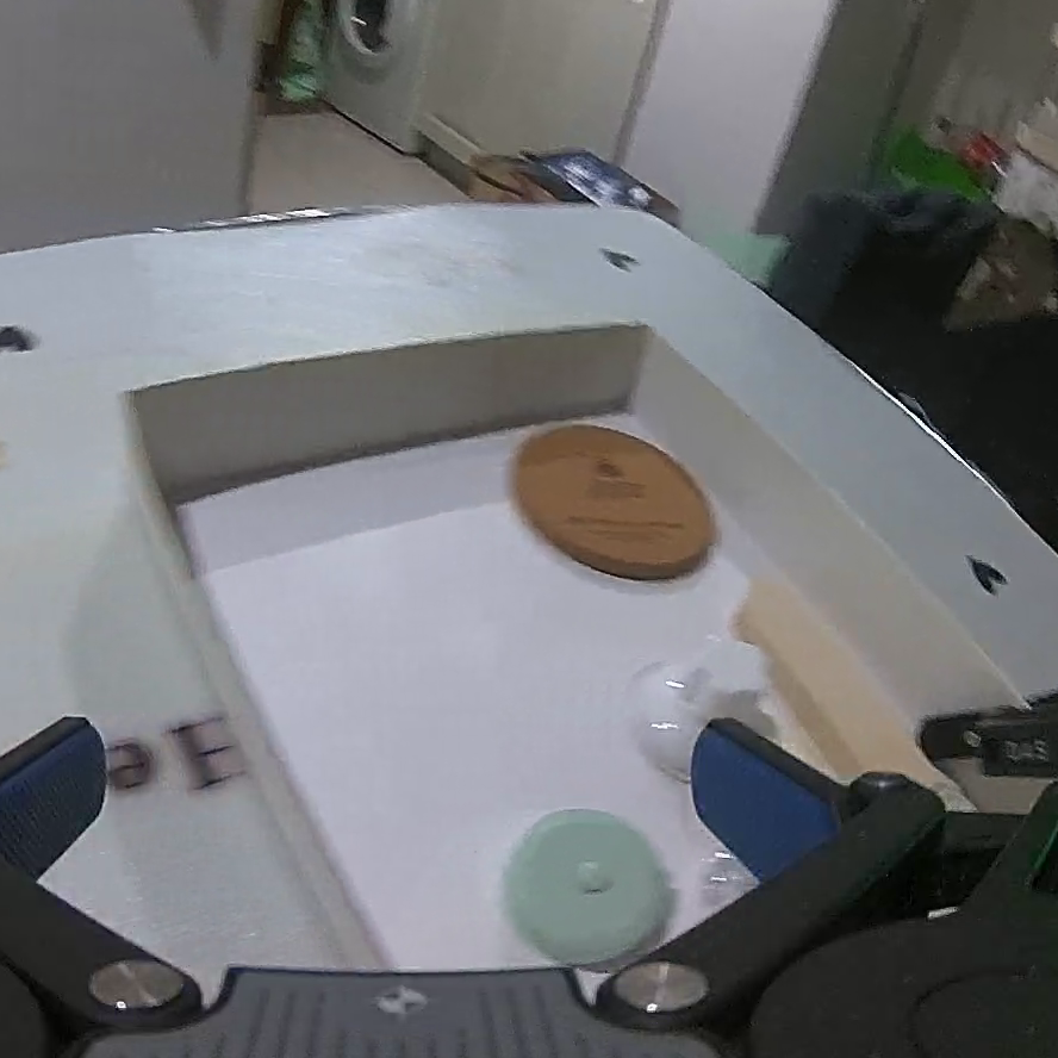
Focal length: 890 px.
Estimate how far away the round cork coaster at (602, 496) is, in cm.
41.2
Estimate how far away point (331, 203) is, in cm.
237.4
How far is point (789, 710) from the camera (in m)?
0.328
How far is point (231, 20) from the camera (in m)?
1.002
